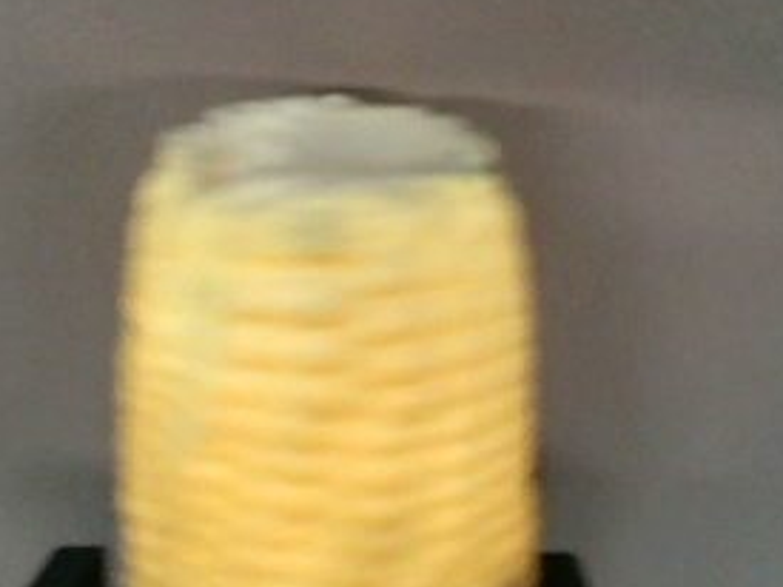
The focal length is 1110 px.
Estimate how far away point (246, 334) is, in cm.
10.8
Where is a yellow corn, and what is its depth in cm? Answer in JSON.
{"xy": [326, 312], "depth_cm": 10.6}
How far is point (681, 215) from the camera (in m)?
0.131
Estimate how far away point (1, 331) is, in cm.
14.5
